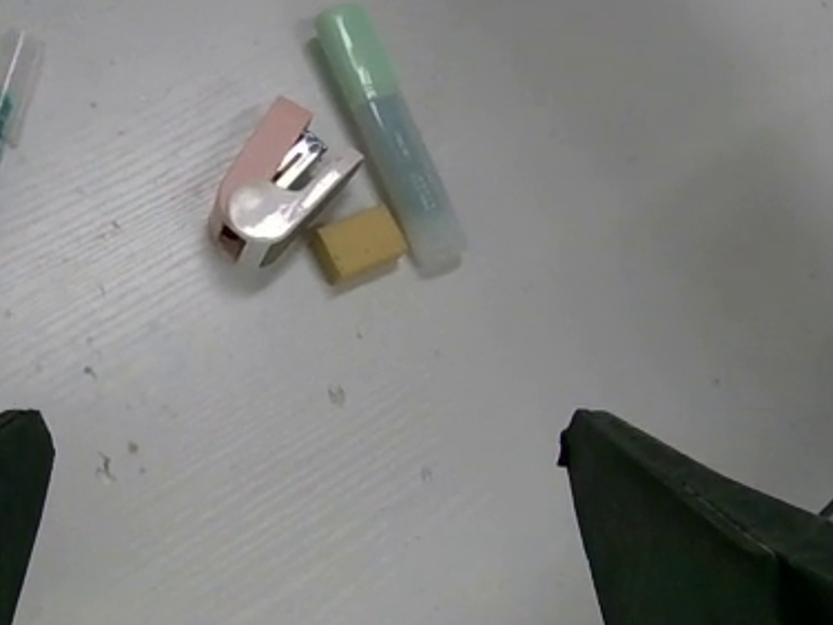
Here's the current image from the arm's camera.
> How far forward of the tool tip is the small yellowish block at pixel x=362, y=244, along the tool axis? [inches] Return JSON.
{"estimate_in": 6.3}
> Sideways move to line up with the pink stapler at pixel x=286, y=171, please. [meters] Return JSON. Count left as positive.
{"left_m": 0.014}
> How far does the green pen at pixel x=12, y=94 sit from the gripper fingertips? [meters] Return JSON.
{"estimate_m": 0.239}
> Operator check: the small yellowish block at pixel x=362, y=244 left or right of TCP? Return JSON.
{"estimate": "right"}
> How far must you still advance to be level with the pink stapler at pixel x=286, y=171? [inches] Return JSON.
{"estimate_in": 6.8}
